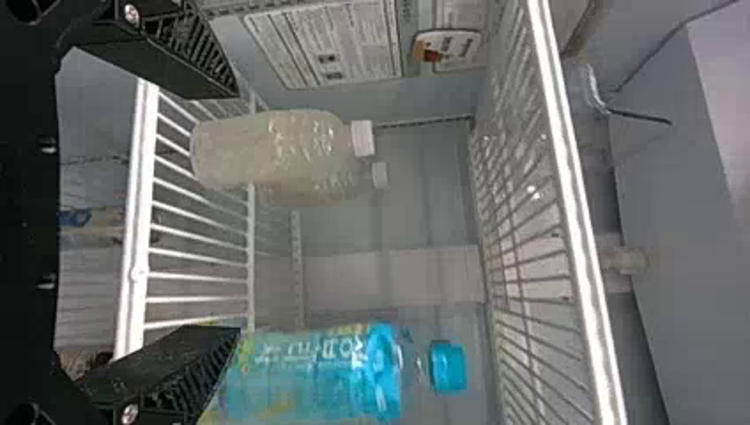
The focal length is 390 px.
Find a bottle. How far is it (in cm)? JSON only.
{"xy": [285, 147], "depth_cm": 31.4}
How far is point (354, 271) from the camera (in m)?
0.572
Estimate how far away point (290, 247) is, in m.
0.574
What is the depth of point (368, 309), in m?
0.560
